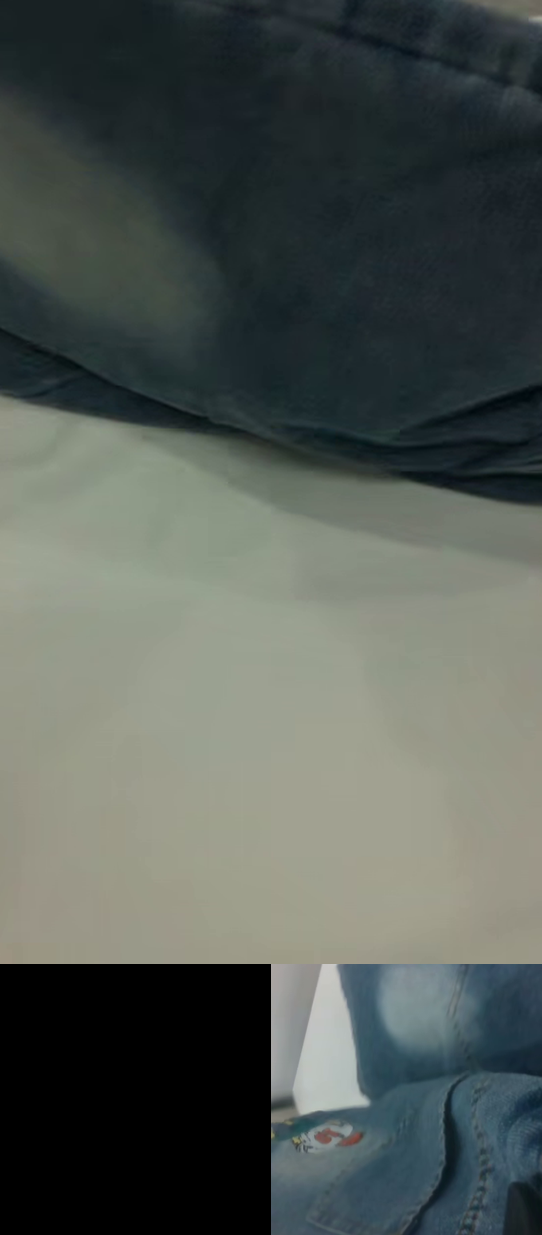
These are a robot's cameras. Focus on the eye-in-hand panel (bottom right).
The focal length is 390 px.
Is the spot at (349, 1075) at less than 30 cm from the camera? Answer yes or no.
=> No.
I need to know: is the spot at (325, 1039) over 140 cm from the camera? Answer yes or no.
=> No.
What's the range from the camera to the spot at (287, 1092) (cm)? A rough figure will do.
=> 108
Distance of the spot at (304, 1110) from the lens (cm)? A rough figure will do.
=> 99
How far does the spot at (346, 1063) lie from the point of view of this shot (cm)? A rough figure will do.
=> 65
